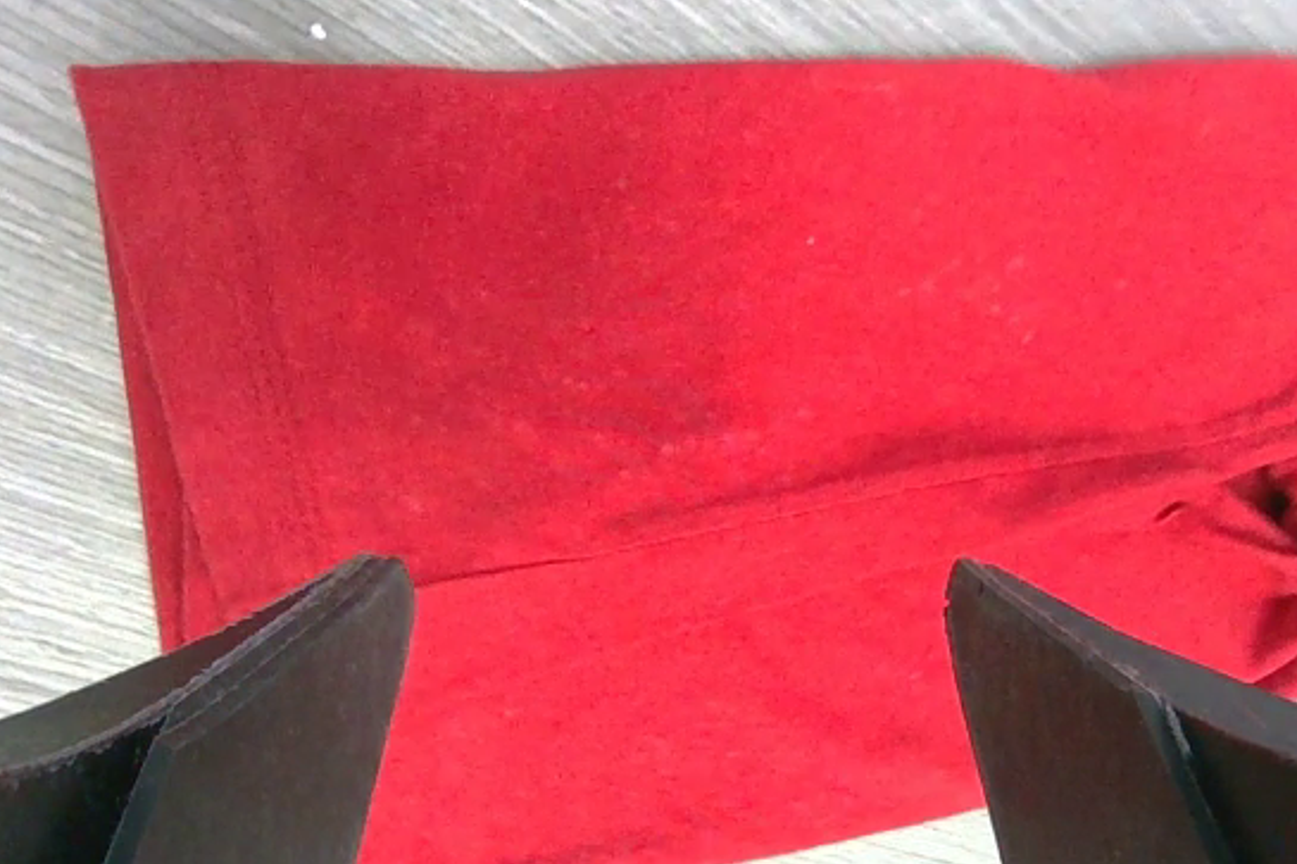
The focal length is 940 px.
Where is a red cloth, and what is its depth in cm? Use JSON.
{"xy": [681, 358], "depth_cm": 23.5}
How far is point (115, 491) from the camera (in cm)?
19.9
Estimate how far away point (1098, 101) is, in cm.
25.9
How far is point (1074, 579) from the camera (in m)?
0.304
